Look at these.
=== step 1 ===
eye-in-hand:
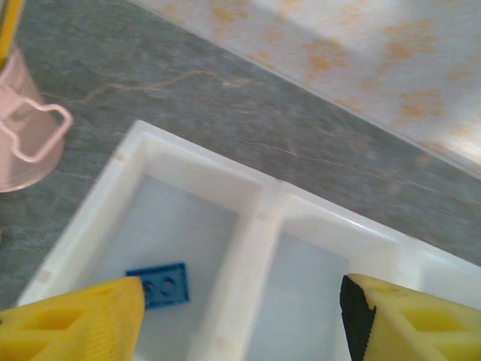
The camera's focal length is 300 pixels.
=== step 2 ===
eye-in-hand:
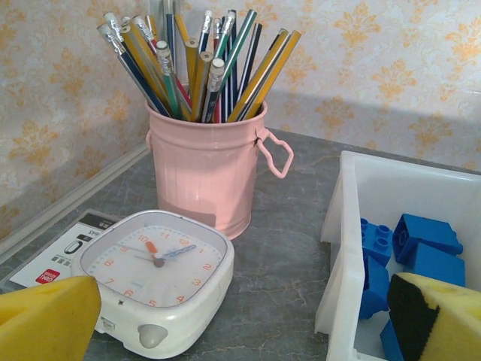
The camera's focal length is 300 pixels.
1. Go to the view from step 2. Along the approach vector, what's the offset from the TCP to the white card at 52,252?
11.1 centimetres
